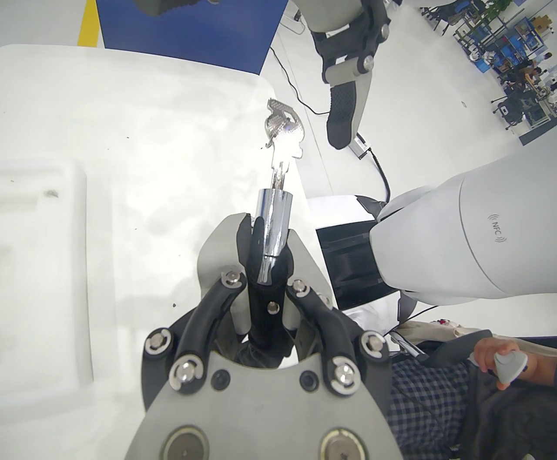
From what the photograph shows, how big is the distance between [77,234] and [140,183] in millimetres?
125

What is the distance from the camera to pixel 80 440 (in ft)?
0.723

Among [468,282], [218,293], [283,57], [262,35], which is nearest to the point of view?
[218,293]

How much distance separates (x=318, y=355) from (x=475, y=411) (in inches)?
29.55

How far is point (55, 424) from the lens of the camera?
0.707 feet

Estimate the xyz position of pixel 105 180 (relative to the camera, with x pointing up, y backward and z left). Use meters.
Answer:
(0.085, -0.325, 0.258)

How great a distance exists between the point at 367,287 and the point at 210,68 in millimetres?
865

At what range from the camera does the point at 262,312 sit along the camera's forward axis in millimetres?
106

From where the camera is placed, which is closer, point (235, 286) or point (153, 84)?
point (235, 286)

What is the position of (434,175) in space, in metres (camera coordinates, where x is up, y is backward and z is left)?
(0.548, -1.900, -1.593)

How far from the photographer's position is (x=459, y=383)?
0.499 m

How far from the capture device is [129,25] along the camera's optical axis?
16.49 inches

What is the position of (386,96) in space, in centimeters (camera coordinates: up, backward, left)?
(141.5, -207.4, -124.8)

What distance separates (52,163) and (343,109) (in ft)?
1.224

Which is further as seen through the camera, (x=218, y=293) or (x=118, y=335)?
(x=118, y=335)

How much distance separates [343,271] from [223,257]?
80.6 cm

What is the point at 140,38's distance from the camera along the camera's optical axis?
44.7 cm

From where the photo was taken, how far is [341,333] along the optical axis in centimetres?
7.0

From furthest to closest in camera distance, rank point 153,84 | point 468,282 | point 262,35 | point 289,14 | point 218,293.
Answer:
point 289,14 → point 262,35 → point 153,84 → point 468,282 → point 218,293

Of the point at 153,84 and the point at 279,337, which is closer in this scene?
the point at 279,337

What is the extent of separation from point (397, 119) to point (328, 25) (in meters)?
2.477

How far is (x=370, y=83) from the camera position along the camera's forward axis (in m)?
0.129

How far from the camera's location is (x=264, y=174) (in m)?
0.446
